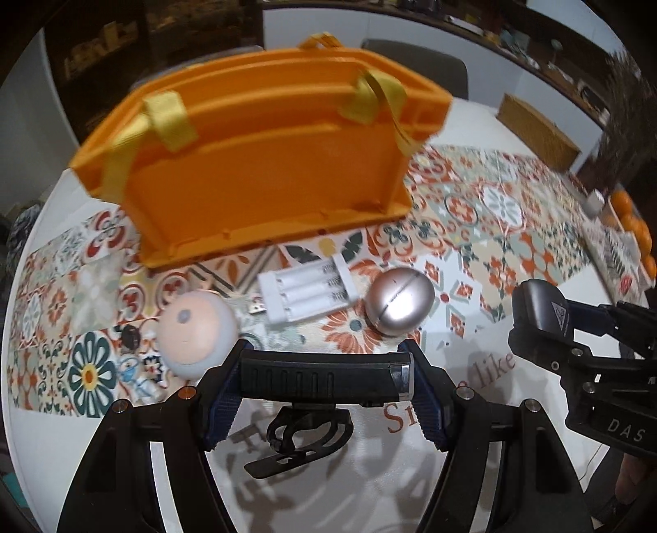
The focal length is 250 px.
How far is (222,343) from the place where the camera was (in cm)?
16.5

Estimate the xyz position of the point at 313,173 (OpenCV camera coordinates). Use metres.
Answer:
(-0.009, -0.084, 0.189)

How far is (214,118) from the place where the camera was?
0.380 feet

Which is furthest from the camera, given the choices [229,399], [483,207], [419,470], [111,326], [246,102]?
[483,207]

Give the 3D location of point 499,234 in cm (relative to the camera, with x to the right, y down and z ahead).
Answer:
(22.4, -5.7, 26.7)

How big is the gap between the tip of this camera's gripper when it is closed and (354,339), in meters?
0.07

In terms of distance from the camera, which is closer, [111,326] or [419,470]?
[419,470]

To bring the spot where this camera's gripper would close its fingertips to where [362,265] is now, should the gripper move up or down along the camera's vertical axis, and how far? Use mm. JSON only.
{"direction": "up", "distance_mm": 48}

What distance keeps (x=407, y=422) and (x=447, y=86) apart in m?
0.83

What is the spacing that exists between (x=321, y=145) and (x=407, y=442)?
23.2cm

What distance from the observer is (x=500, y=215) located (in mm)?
286

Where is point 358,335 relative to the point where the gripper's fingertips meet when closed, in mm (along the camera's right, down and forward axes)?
(27, 11, 70)

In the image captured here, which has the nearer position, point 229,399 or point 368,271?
point 229,399

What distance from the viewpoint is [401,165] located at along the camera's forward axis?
189mm

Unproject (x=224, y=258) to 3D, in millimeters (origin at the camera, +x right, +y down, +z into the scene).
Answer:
(-97, -20, 230)

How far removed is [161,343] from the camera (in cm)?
15.9

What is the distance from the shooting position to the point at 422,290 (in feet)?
0.63

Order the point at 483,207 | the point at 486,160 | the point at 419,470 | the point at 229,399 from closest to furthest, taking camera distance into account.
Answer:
the point at 229,399 → the point at 419,470 → the point at 483,207 → the point at 486,160

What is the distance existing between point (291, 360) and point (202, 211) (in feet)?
0.52

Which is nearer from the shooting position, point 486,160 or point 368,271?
point 368,271

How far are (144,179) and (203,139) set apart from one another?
0.05 m

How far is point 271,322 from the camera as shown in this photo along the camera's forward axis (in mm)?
188

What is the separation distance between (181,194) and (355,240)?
0.540 ft

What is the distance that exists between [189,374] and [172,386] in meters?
0.04

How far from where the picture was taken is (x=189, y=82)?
7.61 inches

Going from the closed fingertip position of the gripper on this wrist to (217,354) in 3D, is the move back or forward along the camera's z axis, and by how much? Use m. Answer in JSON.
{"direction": "forward", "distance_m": 0.031}

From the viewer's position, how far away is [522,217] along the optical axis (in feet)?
0.95
